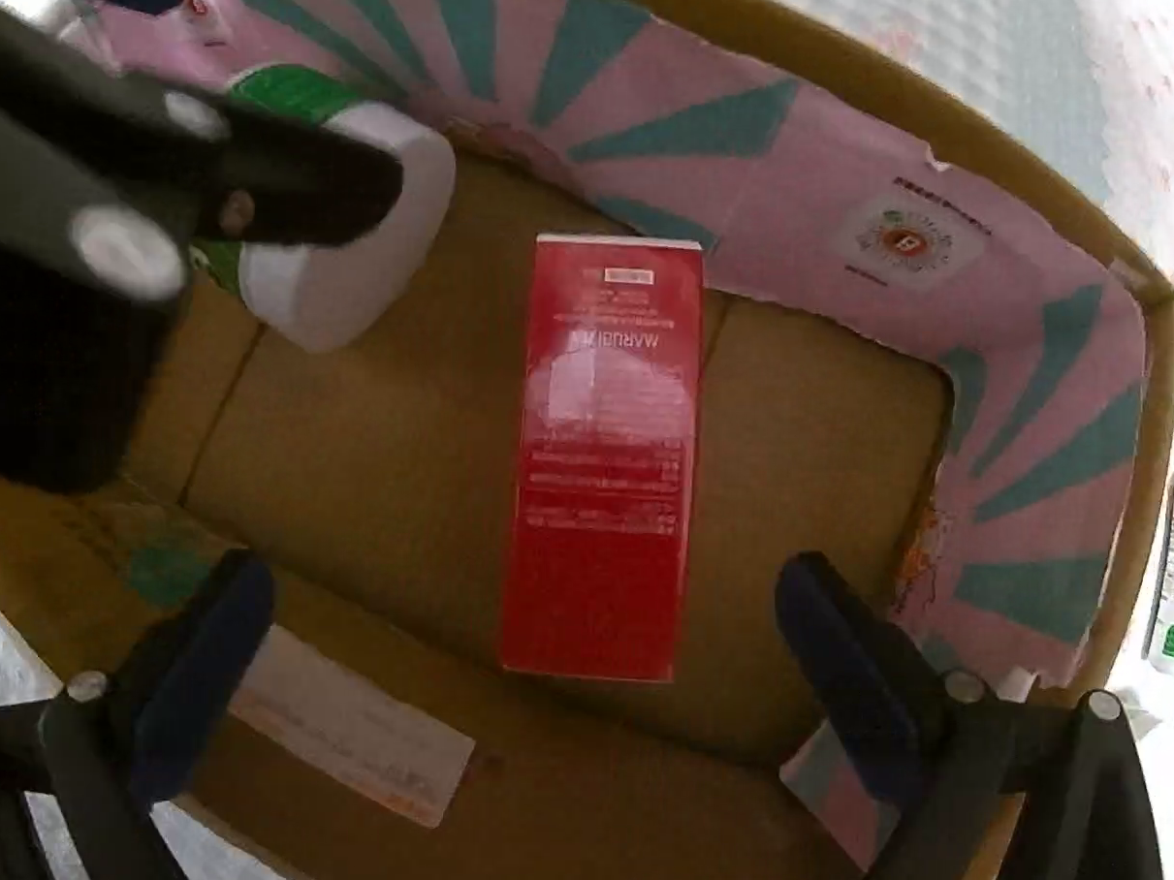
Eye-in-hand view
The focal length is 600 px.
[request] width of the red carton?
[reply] 4.1 cm.
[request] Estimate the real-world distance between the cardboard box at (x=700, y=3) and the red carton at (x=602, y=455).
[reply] 9.9 cm.
